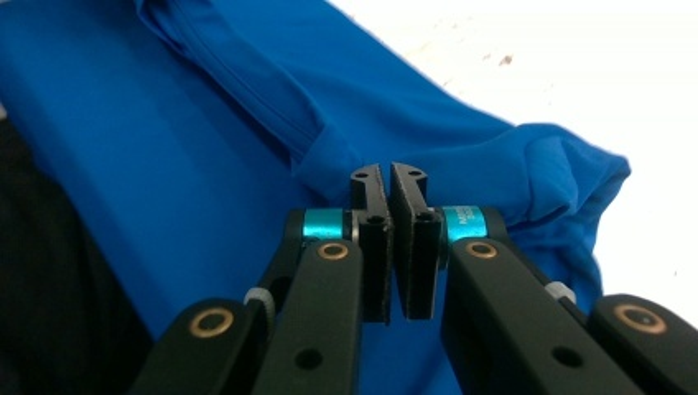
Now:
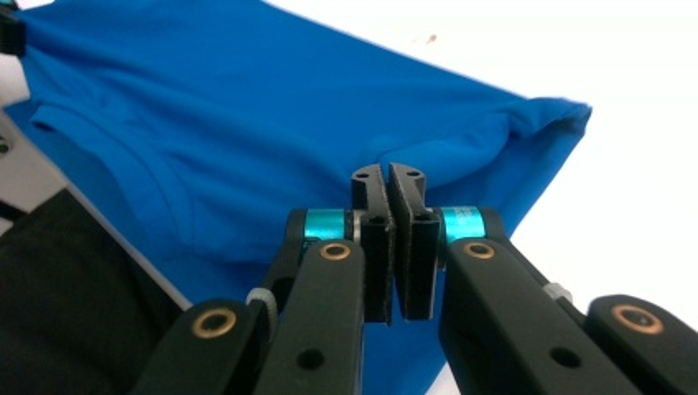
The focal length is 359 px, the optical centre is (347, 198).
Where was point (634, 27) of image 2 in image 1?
out of view
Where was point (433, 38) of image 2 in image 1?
[509, 61]
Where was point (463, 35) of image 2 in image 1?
[541, 67]
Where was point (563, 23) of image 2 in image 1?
[649, 85]
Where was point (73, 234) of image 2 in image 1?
[18, 171]
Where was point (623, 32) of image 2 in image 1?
out of view
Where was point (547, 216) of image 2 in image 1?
hidden
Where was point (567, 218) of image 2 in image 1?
hidden
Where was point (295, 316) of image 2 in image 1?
on the gripper
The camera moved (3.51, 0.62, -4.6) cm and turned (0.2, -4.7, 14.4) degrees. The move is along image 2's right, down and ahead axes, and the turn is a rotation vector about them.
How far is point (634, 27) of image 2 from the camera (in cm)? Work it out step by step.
Same point in image 1: out of view, so can't triangulate
Estimated depth ~ 26.6 cm
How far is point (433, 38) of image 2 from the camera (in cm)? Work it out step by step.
Same point in image 1: (509, 61)
Lens distortion: small
Corrected for the turn = (509, 61) rotated by (-0.2, 4.7, -14.4) degrees = (504, 16)
Shift in x = 504 - 433 = 71 px
Pixels from centre = 504 - 347 = 157 px
Depth = (focal length * move right - pixels from centre * move ahead) / shift = (359 * 3.51 - 157 * (-4.6)) / 71 = (1260.09 - (-722.2)) / 71 = 1982.29 / 71 = 27.9 cm
